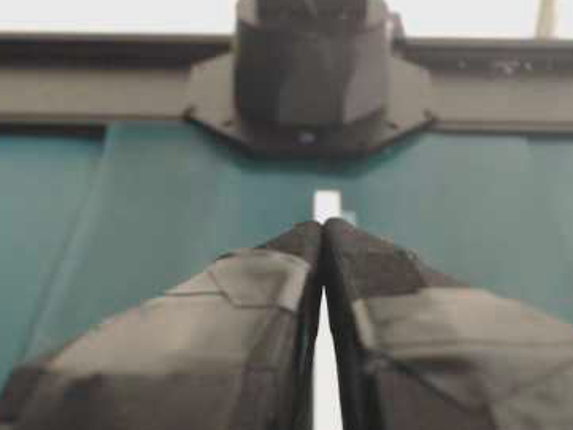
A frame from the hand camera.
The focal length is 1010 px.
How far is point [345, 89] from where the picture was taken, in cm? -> 80.9 cm.
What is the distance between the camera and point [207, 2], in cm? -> 139.8 cm.
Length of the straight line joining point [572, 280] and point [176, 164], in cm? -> 30.9 cm.
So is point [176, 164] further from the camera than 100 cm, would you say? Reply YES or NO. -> NO.
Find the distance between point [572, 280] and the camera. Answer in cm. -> 64.0 cm.
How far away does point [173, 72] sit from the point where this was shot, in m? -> 0.941 m.
